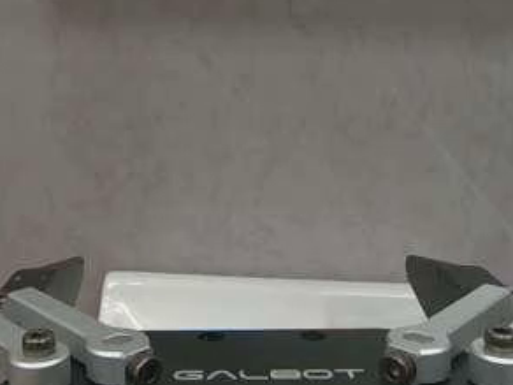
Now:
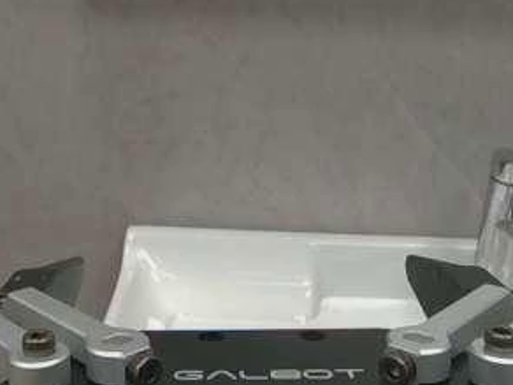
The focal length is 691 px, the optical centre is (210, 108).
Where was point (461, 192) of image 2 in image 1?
[499, 233]
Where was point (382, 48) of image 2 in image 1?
[407, 64]
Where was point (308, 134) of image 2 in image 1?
[319, 165]
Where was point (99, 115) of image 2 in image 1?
[72, 142]
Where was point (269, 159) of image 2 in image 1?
[273, 194]
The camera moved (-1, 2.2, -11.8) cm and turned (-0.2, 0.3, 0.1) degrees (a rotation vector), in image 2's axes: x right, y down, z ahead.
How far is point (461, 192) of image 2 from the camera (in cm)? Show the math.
In image 1: (499, 233)
Lens distortion: small
With the camera's turn undone = (499, 233) rotated by (0.2, -0.3, -0.1) degrees = (495, 230)
Shift in y = 230 - 192 = 38 px
Pixels from centre = 230 - 108 = 122 px
Depth = (focal length * move down - pixels from centre * move ahead) / shift = (691 * 2.2 - 122 * (-11.8)) / 38 = (1520.2 - (-1439.6)) / 38 = 2959.8 / 38 = 77.9 cm
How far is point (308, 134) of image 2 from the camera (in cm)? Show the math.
In image 1: (319, 165)
Lens distortion: small
With the camera's turn undone = (319, 165) rotated by (0.2, -0.3, -0.1) degrees = (315, 162)
Shift in y = 162 - 134 = 28 px
Pixels from centre = 162 - 108 = 54 px
Depth = (focal length * move down - pixels from centre * move ahead) / shift = (691 * 2.2 - 54 * (-11.8)) / 28 = (1520.2 - (-637.2)) / 28 = 2157.4 / 28 = 77.0 cm
